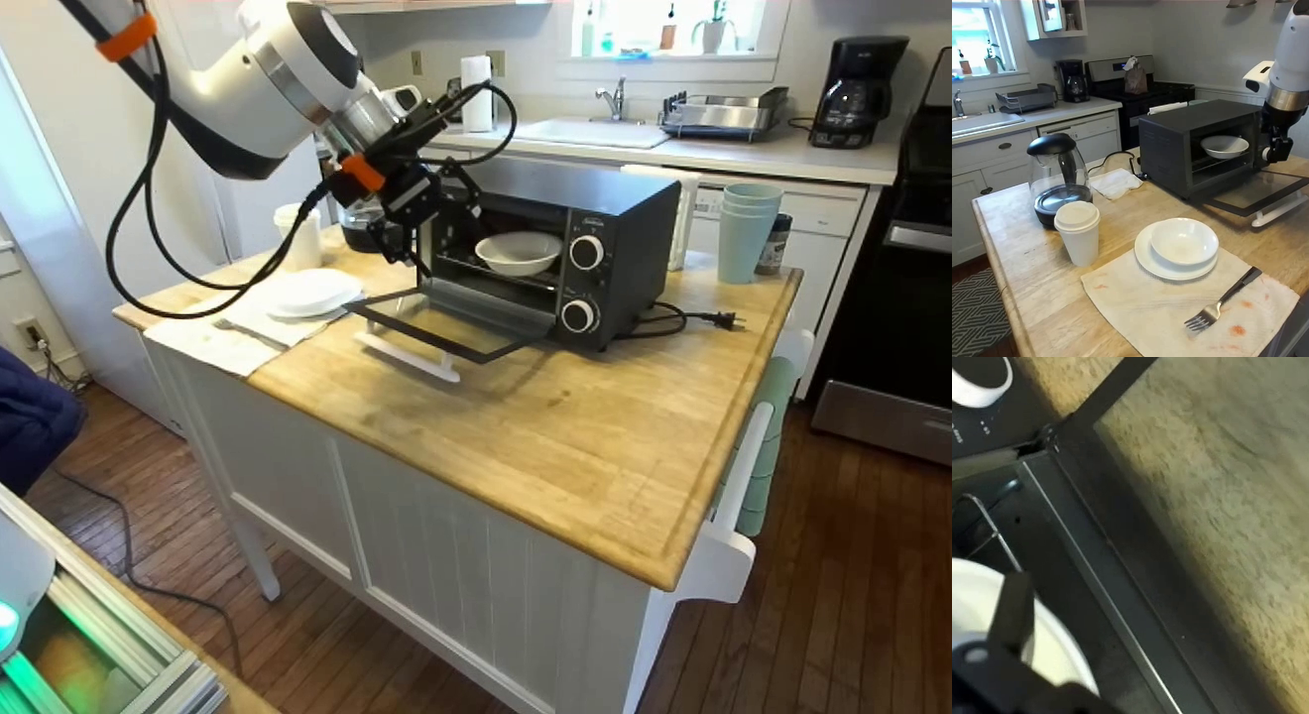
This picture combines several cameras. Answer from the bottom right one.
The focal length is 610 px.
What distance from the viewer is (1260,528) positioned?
0.310m

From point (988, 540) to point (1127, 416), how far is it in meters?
0.103

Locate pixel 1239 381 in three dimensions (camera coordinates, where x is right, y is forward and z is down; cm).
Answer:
(5.3, 30.0, -7.6)

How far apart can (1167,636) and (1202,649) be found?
19 mm

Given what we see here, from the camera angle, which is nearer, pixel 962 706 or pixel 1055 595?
pixel 962 706

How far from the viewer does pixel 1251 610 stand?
0.321 meters

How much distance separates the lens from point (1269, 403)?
29.5 centimetres

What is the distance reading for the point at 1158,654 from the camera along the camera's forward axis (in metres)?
0.308

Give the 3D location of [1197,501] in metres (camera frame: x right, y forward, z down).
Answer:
(0.035, 0.322, -0.018)

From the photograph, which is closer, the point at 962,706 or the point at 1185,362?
the point at 962,706

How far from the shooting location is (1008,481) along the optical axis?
326 mm

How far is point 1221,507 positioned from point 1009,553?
0.112 meters

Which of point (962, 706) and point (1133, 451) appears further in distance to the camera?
point (1133, 451)

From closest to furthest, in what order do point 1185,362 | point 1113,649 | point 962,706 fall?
point 962,706 < point 1185,362 < point 1113,649

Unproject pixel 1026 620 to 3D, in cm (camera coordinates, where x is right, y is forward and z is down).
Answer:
(-2.3, 13.3, 1.9)

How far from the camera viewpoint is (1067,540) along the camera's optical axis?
312 millimetres

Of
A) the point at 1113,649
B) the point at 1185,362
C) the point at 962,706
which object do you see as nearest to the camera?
the point at 962,706

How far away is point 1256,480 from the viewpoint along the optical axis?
30.5 centimetres

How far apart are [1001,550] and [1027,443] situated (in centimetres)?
6.4

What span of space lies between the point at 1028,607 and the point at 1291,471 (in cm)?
19.4

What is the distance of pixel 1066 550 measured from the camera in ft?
1.048

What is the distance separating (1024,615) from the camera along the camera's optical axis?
13.4cm

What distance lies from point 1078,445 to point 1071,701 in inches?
9.44
